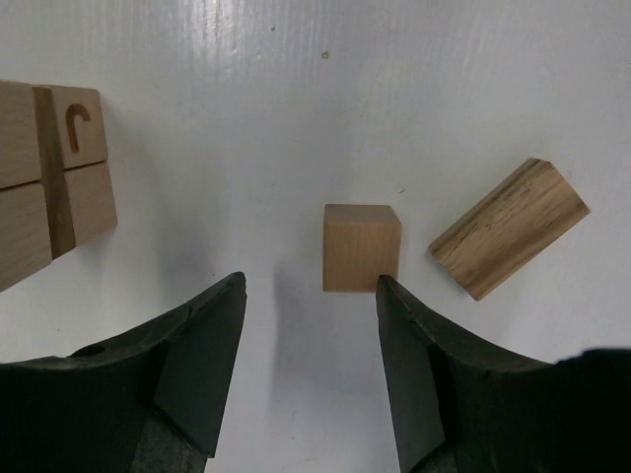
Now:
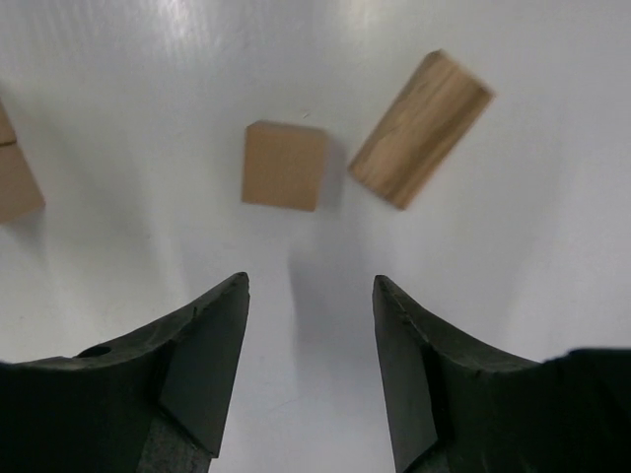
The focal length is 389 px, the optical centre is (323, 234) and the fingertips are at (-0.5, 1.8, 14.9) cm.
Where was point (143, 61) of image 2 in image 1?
[256, 111]
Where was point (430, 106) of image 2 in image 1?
[529, 210]
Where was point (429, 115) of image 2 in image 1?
[526, 218]
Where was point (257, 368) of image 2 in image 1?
[287, 422]
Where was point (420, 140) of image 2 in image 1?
[512, 239]
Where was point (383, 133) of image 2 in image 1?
[477, 227]
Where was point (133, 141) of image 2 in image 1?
[223, 184]
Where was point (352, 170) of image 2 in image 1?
[437, 254]
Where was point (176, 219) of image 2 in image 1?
[245, 267]
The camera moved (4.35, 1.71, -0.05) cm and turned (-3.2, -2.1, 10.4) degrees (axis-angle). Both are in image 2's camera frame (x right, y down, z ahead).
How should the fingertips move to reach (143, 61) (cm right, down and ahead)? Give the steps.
In image 1: (256, 111)
Lens distortion: small
With the camera's turn undone = (256, 111) rotated by (3.2, 2.1, -10.4) degrees = (246, 101)
Parallax in x = 246 - 143 = 103 px
Pixels from centre = 246 - 323 = -77 px
Depth = (focal length · move right - pixels from centre · move ahead) / parallax = (389 · 4.35 - (-77) · (-0.05)) / 103 = (1692.15 - 3.85) / 103 = 1688.3 / 103 = 16.4 cm
Right of the camera ≈ -7.7 cm
Down from the camera ≈ -7.4 cm
Offset = (right, down, depth) - fingertips = (-7.7, -7.4, 16.4) - (-0.5, 1.8, 14.9) = (-7.2, -9.2, 1.5) cm
Is that point where the fingertips would close? no
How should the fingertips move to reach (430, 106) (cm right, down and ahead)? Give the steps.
In image 1: (529, 210)
Lens distortion: small
With the camera's turn undone = (529, 210) rotated by (3.2, 2.1, -10.4) degrees = (539, 148)
Parallax in x = 539 - 430 = 109 px
Pixels from centre = 539 - 323 = 216 px
Depth = (focal length · move right - pixels from centre · move ahead) / parallax = (389 · 4.35 - 216 · (-0.05)) / 109 = (1692.15 - (-10.8)) / 109 = 1702.95 / 109 = 15.6 cm
Right of the camera = (x - centre x) · depth / focal length = (430 - 323) · 15.6 / 389 = 4.3 cm
Down from the camera = (y - centre y) · depth / focal length = (106 - 234) · 15.6 / 389 = -5.1 cm
Offset = (right, down, depth) - fingertips = (4.3, -5.1, 15.6) - (-0.5, 1.8, 14.9) = (4.8, -6.9, 0.7) cm
Is that point where the fingertips would close? no
